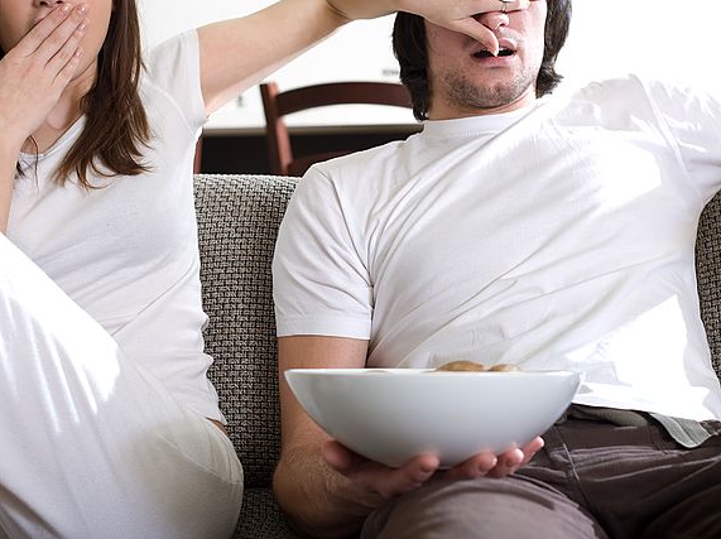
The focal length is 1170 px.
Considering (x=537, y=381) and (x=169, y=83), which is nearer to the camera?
(x=537, y=381)

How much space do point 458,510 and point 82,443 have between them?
0.38m

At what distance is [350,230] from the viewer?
1.48 metres

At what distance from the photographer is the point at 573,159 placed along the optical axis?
4.86 ft

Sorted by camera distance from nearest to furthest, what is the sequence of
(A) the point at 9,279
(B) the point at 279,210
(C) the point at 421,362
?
(A) the point at 9,279
(C) the point at 421,362
(B) the point at 279,210

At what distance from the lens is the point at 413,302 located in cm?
142

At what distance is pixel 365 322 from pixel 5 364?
491 millimetres

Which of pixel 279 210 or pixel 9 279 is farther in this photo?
pixel 279 210

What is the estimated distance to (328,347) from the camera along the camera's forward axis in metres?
1.42

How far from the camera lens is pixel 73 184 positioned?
1449mm

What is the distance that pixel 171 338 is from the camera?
1.42m

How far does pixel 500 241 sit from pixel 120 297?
0.46m

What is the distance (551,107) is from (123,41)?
23.0 inches

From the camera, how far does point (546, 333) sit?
133 centimetres

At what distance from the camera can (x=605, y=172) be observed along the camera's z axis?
1.47 metres

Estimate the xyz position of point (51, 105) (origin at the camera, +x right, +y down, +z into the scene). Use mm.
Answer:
(-382, -203, 1446)

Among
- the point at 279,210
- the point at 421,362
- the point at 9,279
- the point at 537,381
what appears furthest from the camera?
the point at 279,210

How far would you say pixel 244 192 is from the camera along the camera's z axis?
66.2 inches

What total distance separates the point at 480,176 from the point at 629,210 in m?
0.19

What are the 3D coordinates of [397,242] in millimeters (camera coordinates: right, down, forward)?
(46, -33, 1461)

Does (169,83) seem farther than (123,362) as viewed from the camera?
Yes

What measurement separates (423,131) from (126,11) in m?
0.44

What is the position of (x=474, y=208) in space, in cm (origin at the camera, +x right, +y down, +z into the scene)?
(14, -8, 147)
